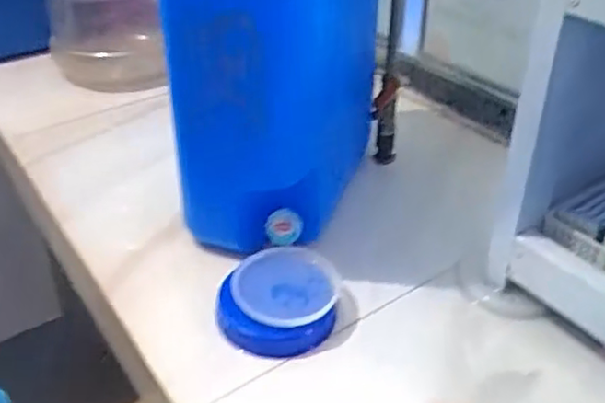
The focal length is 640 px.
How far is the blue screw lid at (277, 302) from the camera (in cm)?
66.2
